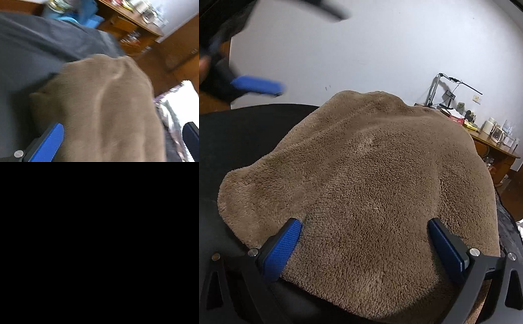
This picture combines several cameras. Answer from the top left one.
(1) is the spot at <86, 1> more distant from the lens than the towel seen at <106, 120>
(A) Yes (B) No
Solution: A
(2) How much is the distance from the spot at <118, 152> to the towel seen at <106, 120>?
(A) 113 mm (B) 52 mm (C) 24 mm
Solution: B
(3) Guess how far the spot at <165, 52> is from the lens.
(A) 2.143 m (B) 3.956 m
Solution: B
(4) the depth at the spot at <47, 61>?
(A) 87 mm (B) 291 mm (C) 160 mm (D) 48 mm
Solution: B
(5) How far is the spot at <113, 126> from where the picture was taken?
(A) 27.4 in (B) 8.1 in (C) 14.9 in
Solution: B
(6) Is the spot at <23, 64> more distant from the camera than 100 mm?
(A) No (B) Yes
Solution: B
